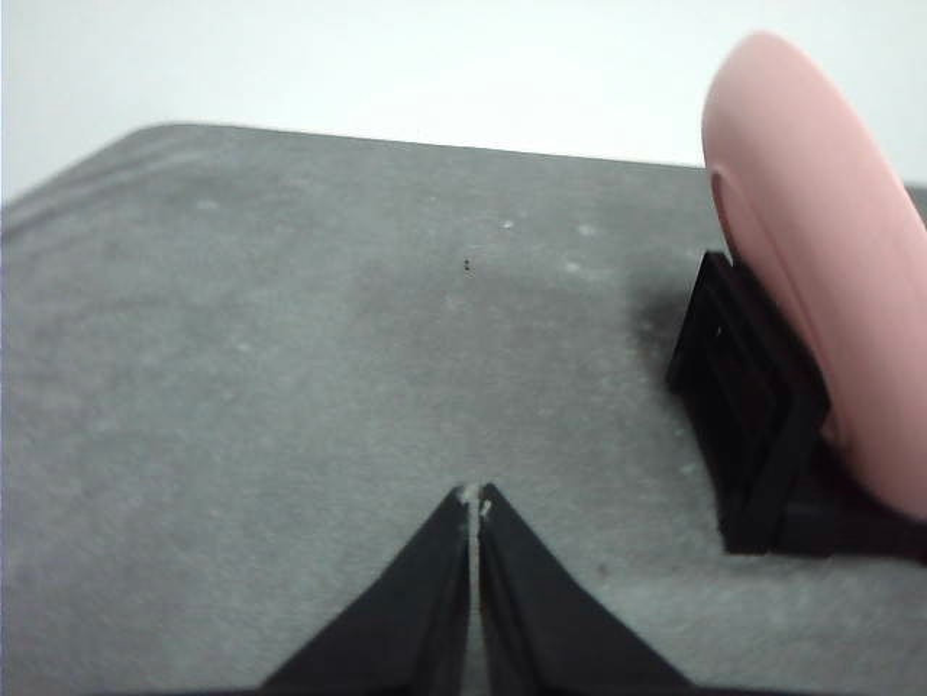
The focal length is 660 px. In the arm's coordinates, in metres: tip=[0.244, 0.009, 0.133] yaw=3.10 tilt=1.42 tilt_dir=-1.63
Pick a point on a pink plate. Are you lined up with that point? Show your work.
Pink plate: pixel (817, 248)
Going straight down, the gripper lands: below the image
Gap right in the image ≈ 0.098 m
Gap up in the image ≈ 0.091 m
Image right, in the arm's axes = (cos(yaw), sin(yaw)) = (cos(3.10), sin(3.10)) = (-0.999, 0.042)
Image up, in the arm's axes = (-sin(yaw), cos(yaw)) = (-0.042, -0.999)
Move = gap right × image right + gap up × image up = 0.098 × (-0.999, 0.042) + 0.091 × (-0.042, -0.999) = (-0.102, -0.087) m
New position = tip + move = (0.244, 0.009) + (-0.102, -0.087) = (0.142, -0.078) m
Length of the move = √((-0.102)² + (-0.087)²) = 0.134 m
Lined up (within 0.02 m)? 0.134 ≥ 0.02, so no
